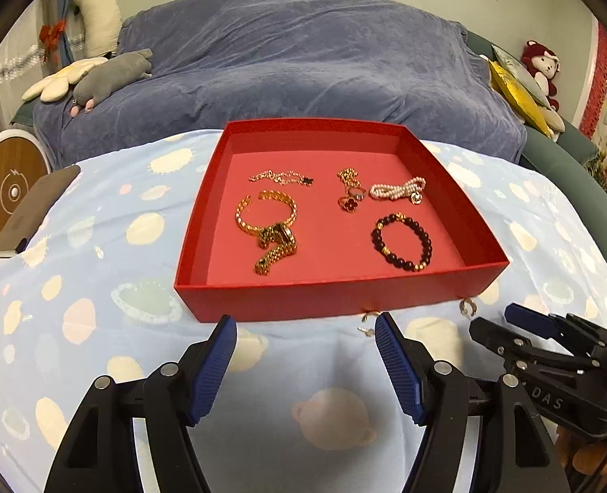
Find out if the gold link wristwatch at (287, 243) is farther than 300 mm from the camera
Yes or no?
No.
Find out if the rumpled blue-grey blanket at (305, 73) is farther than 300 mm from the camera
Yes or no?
Yes.
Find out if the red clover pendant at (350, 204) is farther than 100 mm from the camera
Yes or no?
Yes.
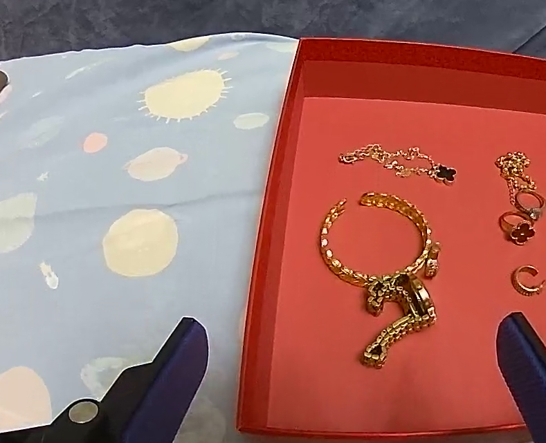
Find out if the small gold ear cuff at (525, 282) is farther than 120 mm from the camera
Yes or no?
Yes.
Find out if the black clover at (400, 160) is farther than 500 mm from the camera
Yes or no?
No.
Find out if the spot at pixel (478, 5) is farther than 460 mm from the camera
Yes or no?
Yes.
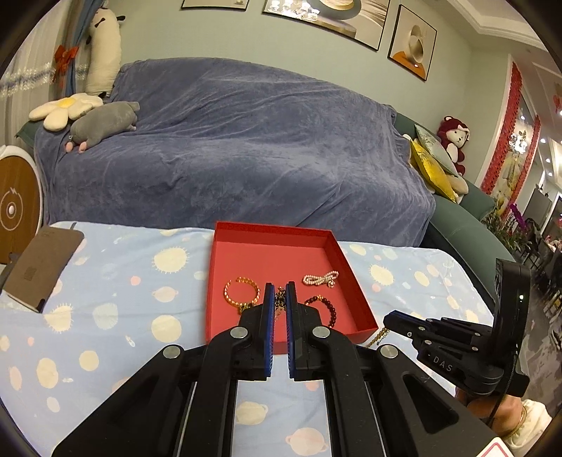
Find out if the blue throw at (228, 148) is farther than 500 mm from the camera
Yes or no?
Yes.
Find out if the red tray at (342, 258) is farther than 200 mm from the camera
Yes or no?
Yes.
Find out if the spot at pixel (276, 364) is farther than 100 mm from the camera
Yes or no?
Yes.
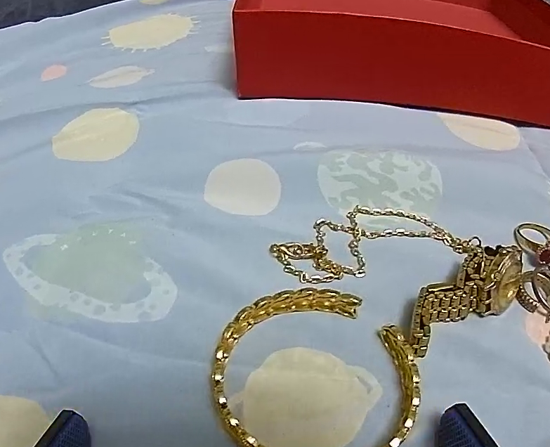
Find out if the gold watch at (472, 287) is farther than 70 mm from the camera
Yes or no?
Yes.
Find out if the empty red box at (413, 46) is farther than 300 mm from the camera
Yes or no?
No.
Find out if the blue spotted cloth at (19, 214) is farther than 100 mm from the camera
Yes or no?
Yes.
